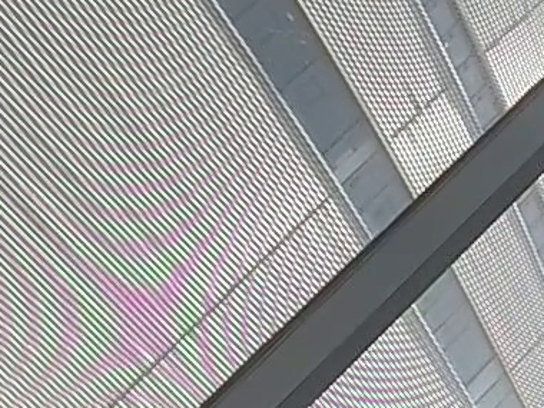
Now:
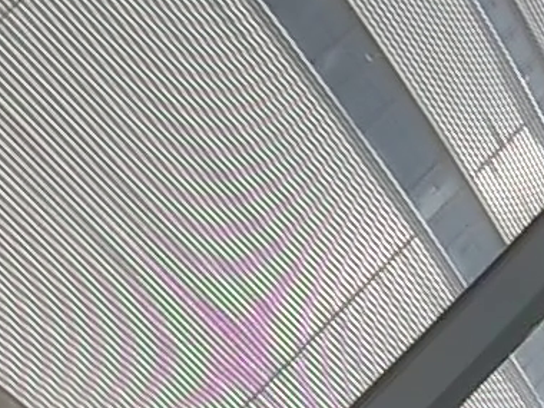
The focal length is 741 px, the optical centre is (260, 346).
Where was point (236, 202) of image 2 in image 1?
[140, 161]
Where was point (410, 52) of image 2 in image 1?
[321, 17]
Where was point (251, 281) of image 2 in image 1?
[152, 239]
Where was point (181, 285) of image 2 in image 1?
[82, 242]
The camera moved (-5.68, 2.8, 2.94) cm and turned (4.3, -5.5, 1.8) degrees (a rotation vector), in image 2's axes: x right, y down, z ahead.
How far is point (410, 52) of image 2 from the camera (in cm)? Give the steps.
Match in image 1: (321, 17)
Lens distortion: too large to triangulate
Depth by eye ≈ 133.9 cm
